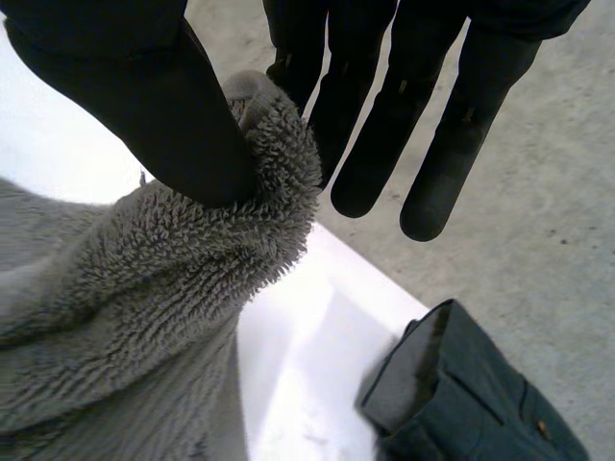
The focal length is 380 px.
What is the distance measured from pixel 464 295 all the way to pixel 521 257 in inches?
3.91

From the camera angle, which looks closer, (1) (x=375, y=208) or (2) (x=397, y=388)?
(2) (x=397, y=388)

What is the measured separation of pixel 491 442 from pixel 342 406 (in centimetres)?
9.7

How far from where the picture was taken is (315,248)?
50.5 cm

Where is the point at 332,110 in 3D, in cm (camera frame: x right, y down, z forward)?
(1.0, -4.1, 13.2)

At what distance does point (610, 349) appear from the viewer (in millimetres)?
565

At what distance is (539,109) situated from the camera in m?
0.501

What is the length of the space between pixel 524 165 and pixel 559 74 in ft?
0.398

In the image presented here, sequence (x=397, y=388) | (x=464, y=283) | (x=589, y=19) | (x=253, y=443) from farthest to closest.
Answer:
(x=464, y=283) → (x=589, y=19) → (x=397, y=388) → (x=253, y=443)

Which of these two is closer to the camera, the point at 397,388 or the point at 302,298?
the point at 397,388

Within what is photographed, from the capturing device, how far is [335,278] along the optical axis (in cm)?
45.7

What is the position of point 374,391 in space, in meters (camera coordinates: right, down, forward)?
(0.051, 0.118, 0.272)

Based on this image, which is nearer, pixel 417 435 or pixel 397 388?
pixel 417 435

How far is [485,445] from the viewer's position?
0.224 m

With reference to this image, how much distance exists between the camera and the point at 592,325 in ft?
1.847

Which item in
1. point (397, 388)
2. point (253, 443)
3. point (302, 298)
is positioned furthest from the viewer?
point (302, 298)

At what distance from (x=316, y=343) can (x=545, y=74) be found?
0.459m

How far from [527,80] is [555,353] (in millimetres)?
416

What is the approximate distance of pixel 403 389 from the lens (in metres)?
0.263

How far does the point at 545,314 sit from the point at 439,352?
1.306ft

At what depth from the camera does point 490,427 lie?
9.27 inches

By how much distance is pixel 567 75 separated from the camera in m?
0.484

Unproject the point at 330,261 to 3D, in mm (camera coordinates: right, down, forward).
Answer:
(34, 45, 494)
